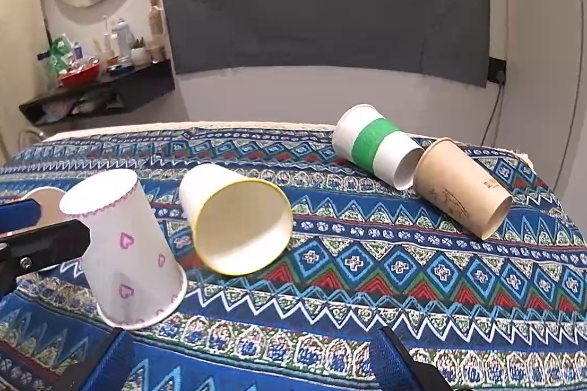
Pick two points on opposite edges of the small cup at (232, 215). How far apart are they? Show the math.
Real size ≈ 7.1 cm
Endpoints: (191, 229), (287, 199)
Size in the image = sqrt((287 - 191)^2 + (229 - 199)^2) = 101 px
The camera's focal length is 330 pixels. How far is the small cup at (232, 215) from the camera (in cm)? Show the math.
Depth = focal length * real size / size in the image = 330 * 7.1 / 101 = 23.2 cm
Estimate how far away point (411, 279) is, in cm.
22.0
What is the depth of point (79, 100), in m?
1.078
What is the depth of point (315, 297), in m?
0.222
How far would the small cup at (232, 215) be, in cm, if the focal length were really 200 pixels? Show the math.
Depth = focal length * real size / size in the image = 200 * 7.1 / 101 = 14.1 cm
